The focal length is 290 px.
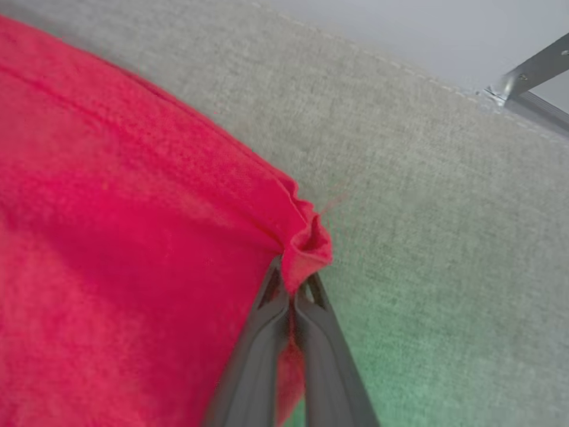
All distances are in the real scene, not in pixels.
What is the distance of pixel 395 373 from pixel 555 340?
0.260 feet

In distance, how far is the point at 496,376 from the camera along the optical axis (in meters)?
0.121

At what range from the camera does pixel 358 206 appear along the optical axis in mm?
123

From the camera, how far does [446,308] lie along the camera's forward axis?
126 millimetres

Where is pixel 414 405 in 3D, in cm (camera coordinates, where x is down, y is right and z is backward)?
(7.8, 5.3, -11.6)

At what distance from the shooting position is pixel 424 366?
0.119 m

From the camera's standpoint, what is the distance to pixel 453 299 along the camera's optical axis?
0.127 m

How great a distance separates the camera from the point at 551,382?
0.406 feet

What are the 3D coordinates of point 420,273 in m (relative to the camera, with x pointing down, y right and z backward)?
(0.026, 0.059, -0.125)

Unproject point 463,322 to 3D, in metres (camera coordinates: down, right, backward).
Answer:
(0.049, 0.079, -0.127)

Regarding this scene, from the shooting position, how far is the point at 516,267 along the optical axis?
0.134m

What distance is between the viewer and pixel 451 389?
0.118m

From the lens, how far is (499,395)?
12.0cm
